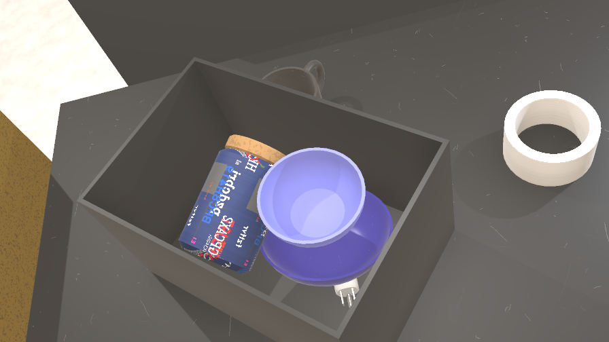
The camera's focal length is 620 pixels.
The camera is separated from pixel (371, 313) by 51.8 cm.
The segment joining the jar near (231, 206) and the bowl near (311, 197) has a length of 8.0 cm.
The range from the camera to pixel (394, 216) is 70.2 cm.
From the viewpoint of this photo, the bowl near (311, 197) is 60.6 cm away.
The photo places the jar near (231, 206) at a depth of 58.1 cm.
